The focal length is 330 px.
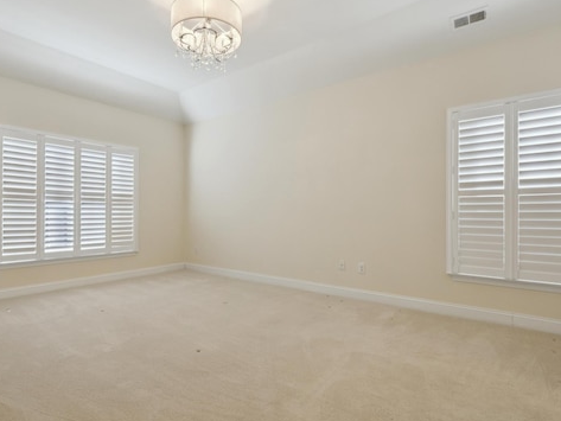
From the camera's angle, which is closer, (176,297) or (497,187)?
(497,187)

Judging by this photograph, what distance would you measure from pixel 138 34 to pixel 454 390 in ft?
13.6

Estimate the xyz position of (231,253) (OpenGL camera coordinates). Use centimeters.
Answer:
(-81, -70, -526)

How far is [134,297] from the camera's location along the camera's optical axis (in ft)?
12.7

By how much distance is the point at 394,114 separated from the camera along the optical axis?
388 cm

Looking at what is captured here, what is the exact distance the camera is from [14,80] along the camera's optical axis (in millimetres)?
3738

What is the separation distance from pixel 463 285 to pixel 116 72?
489 cm

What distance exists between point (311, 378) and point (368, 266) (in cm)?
214

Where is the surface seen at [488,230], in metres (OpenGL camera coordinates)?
(1.94, -0.20, -3.31)

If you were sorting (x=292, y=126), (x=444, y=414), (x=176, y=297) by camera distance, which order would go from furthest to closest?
(x=292, y=126) → (x=176, y=297) → (x=444, y=414)

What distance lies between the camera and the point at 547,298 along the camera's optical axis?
10.1 feet

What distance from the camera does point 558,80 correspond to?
310 cm

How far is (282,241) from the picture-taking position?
4720mm

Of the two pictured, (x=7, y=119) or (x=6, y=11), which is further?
(x=7, y=119)

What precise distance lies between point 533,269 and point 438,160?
1.30 metres

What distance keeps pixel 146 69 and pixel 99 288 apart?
3.03 meters

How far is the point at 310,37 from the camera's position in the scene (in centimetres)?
372

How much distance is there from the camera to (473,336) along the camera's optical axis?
294 centimetres

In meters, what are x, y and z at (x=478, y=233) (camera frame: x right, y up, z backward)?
(1.89, -0.23, -3.36)

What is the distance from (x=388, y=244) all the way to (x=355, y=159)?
1092 mm

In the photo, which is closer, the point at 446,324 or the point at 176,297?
the point at 446,324

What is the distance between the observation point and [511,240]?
3.20 m

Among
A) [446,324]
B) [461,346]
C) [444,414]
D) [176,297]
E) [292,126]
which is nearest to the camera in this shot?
[444,414]
